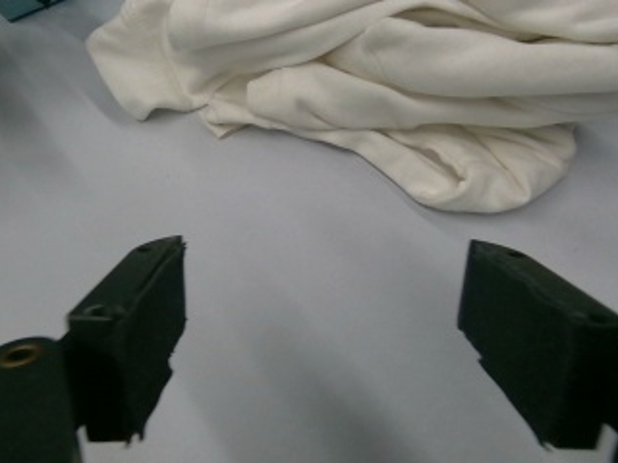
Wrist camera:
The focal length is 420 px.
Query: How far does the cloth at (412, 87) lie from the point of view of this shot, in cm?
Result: About 16.6 centimetres.
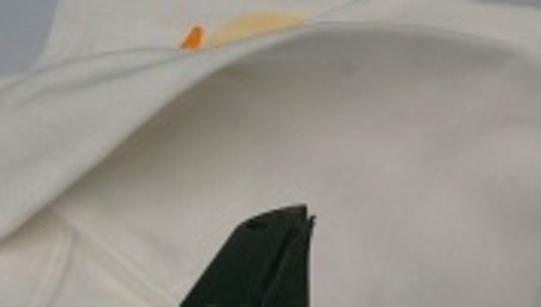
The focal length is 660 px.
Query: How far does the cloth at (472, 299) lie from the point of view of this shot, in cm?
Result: About 16.9 centimetres.
